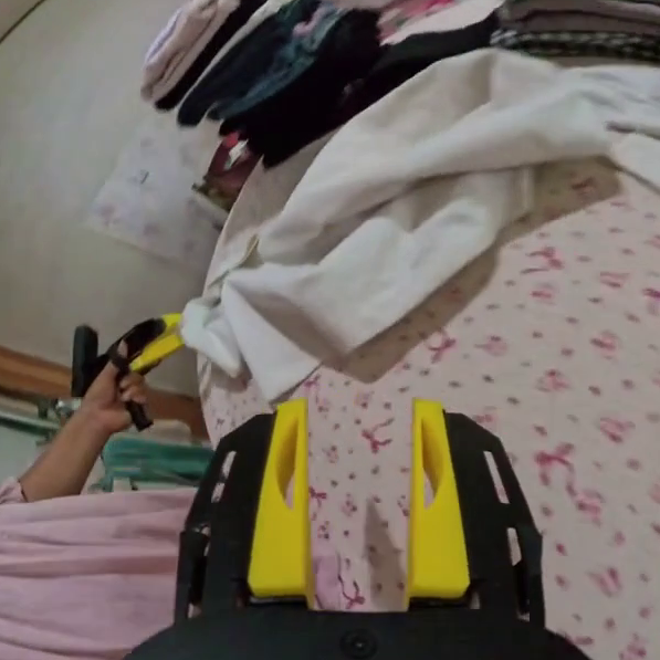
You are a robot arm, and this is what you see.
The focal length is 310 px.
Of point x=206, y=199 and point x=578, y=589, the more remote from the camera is point x=206, y=199.
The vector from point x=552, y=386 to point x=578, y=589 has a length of 6.0 inches.
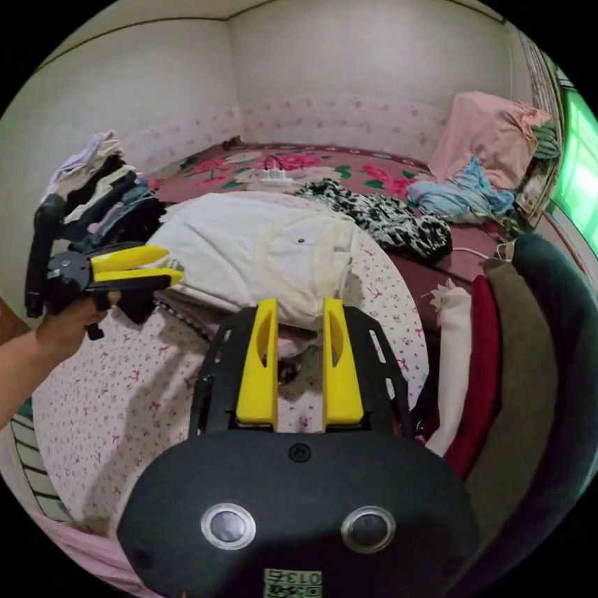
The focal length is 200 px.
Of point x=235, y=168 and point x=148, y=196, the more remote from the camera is point x=235, y=168.
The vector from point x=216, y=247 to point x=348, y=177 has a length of 51.1 inches.
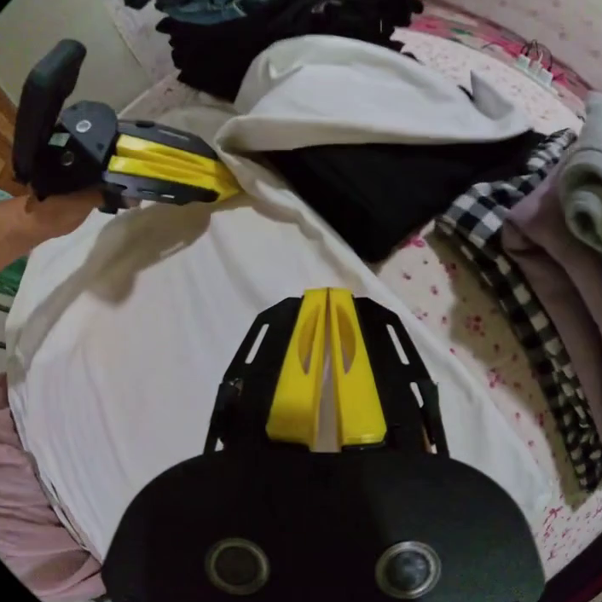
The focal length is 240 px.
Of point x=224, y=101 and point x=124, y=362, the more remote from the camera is point x=224, y=101.
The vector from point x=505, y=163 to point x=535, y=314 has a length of 6.5 inches.
